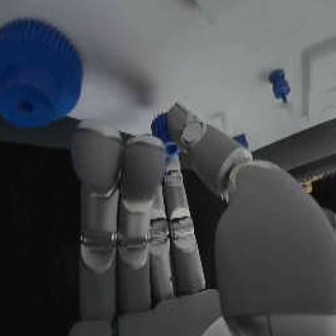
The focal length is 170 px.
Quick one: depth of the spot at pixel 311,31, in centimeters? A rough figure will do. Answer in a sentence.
The spot at pixel 311,31 is at a depth of 7 cm.

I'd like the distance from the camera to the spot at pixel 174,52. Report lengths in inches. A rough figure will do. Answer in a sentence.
The distance between the lens and the spot at pixel 174,52 is 4 in.

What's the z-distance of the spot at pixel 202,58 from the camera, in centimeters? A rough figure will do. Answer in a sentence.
The spot at pixel 202,58 sits 10 cm from the camera.

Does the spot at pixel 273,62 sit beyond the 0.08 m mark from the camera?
Yes.

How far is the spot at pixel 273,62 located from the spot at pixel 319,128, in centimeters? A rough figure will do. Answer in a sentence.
The direct distance between the spot at pixel 273,62 and the spot at pixel 319,128 works out to 23 cm.

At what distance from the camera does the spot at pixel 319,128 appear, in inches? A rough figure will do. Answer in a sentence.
The estimated depth of the spot at pixel 319,128 from the camera is 9 in.

